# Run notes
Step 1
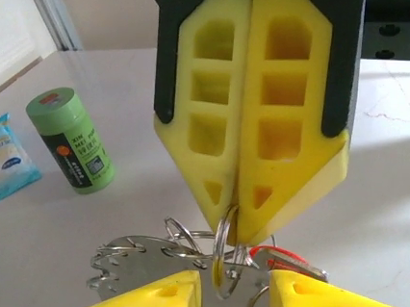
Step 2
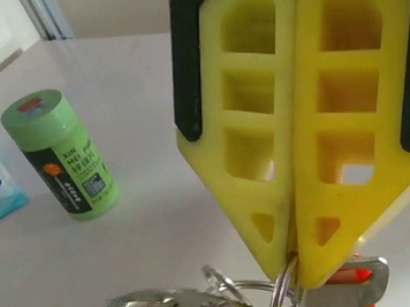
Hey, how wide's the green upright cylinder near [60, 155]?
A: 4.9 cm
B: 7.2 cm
A
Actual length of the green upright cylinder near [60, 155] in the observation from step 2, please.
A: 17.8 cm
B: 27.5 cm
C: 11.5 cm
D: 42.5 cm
C
